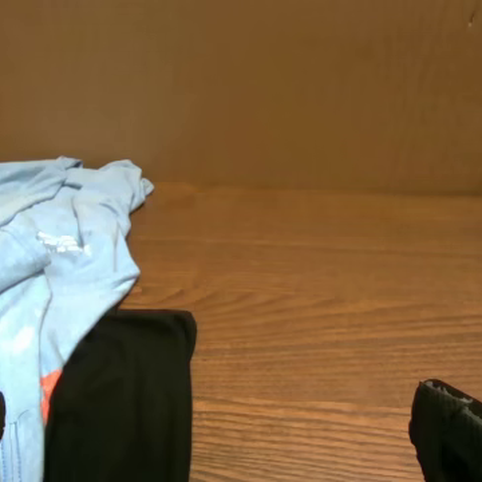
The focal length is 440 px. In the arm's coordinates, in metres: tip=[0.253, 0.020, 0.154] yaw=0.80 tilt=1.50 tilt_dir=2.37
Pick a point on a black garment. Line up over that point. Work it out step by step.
Black garment: pixel (118, 429)
Going straight down, the gripper lands: below the picture
Offset right in the picture ≈ -0.047 m
Offset up in the picture ≈ 0.101 m
Picture right, in the arm's axes = (cos(yaw), sin(yaw)) = (cos(0.80), sin(0.80)) = (0.697, 0.717)
Picture up, in the arm's axes = (-sin(yaw), cos(yaw)) = (-0.717, 0.697)
Move = offset right × picture right + offset up × picture up = -0.047 × (0.697, 0.717) + 0.101 × (-0.717, 0.697) = (-0.105, 0.037) m
New position = tip + move = (0.253, 0.020) + (-0.105, 0.037) = (0.148, 0.057) m
Length of the move = √((-0.105)² + 0.037²) = 0.111 m
Lined up before the move (within 0.02 m)? 0.111 ≥ 0.02, so no
